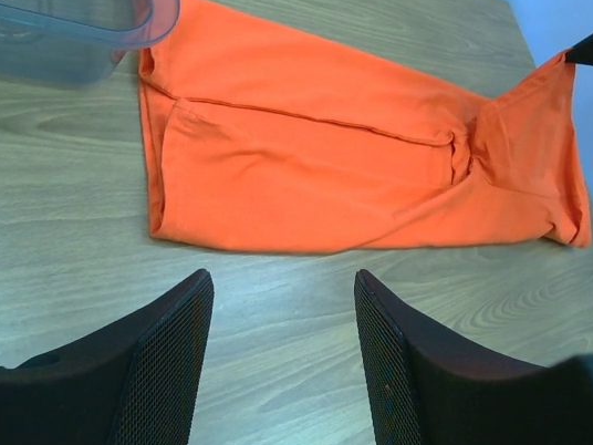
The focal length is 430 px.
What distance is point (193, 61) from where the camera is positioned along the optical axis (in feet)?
1.165

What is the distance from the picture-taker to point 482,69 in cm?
65.6

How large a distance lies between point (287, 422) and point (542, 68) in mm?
489

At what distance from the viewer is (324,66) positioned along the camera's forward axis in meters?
0.448

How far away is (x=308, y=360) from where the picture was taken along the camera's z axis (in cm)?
32.8

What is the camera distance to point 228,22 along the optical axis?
15.40 inches

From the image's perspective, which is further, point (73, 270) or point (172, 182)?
point (172, 182)

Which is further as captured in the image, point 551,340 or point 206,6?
point 551,340

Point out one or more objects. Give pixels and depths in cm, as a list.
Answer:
- t-shirt [330,165]: 39.9 cm

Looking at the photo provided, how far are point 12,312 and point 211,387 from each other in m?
0.126

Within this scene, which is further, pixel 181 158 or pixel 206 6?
pixel 206 6

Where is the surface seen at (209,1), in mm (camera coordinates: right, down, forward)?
(-77, -196, 384)

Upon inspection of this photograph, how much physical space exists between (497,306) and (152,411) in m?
0.467

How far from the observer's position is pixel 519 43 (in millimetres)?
771

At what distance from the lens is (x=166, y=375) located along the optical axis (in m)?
0.097

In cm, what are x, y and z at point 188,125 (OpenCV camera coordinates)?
(-7.8, -7.0, 31.3)

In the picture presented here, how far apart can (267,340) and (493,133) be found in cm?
39.4

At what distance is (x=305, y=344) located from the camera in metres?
0.331
